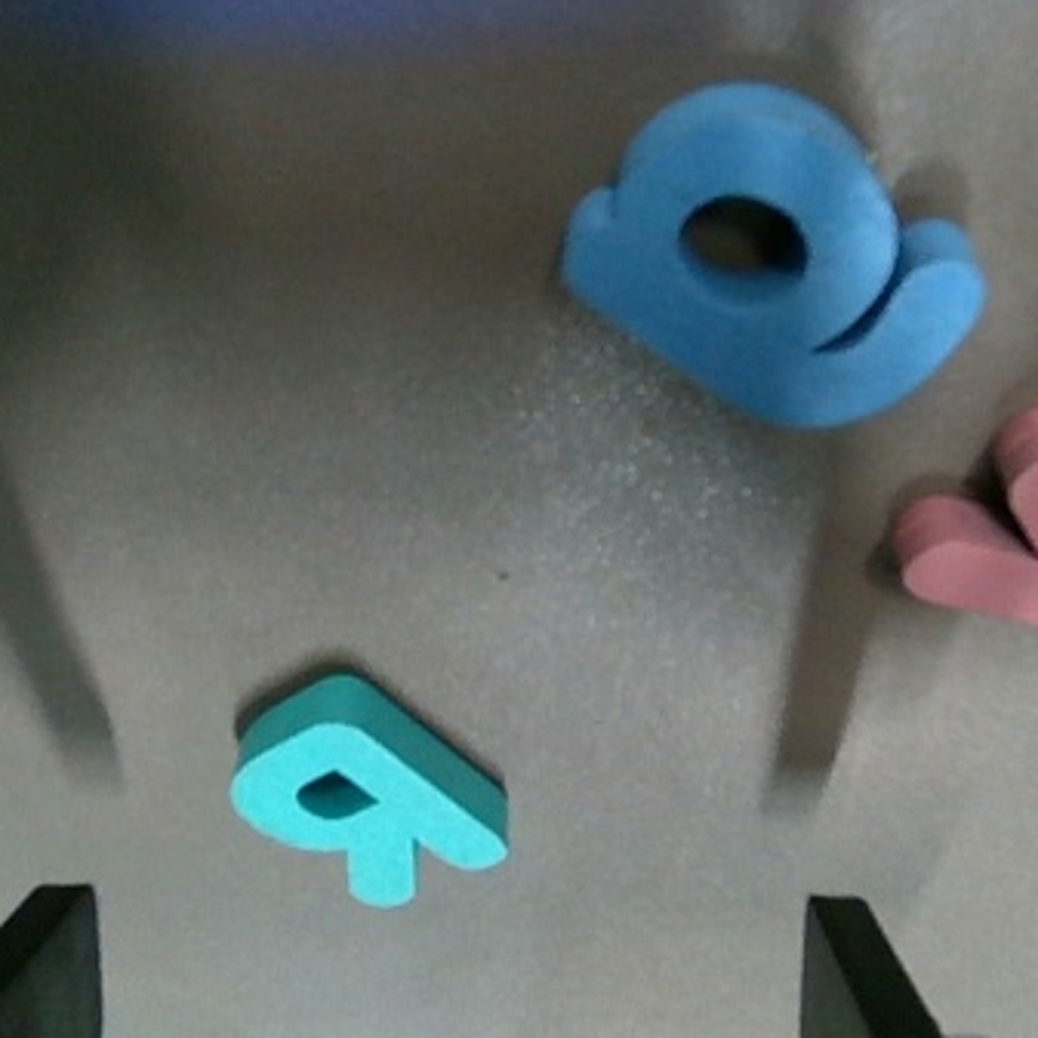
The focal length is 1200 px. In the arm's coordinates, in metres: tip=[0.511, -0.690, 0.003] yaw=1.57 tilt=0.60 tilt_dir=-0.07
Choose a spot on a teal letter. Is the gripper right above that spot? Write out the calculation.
Teal letter: pixel (368, 793)
Spot straight below the gripper: (461, 885)
Gap right in the picture ≈ -0.010 m
Gap up in the picture ≈ 0.028 m
Picture right, in the arm's axes = (cos(yaw), sin(yaw)) = (cos(1.57), sin(1.57)) = (0.001, 1.000)
Picture up, in the arm's axes = (-sin(yaw), cos(yaw)) = (-1.000, 0.001)
Move = gap right · picture right + gap up · picture up = -0.010 · (0.001, 1.000) + 0.028 · (-1.000, 0.001) = (-0.028, -0.010) m
Goal = tip + move = (0.511, -0.690) + (-0.028, -0.010) = (0.483, -0.700) m
Length of the move = √((-0.028)² + (-0.010)²) = 0.030 m
Lined up (within 0.02 m)? 0.030 ≥ 0.02, so no
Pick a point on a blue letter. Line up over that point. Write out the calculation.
Blue letter: pixel (768, 294)
Spot straight below the gripper: (461, 885)
Gap right in the picture ≈ 0.032 m
Gap up in the picture ≈ 0.101 m
Picture right, in the arm's axes = (cos(yaw), sin(yaw)) = (cos(1.57), sin(1.57)) = (0.001, 1.000)
Picture up, in the arm's axes = (-sin(yaw), cos(yaw)) = (-1.000, 0.001)
Move = gap right · picture right + gap up · picture up = 0.032 · (0.001, 1.000) + 0.101 · (-1.000, 0.001) = (-0.101, 0.032) m
Goal = tip + move = (0.511, -0.690) + (-0.101, 0.032) = (0.410, -0.658) m
Length of the move = √((-0.101)² + 0.032²) = 0.106 m
Lined up before the move (within 0.02 m)? 0.106 ≥ 0.02, so no
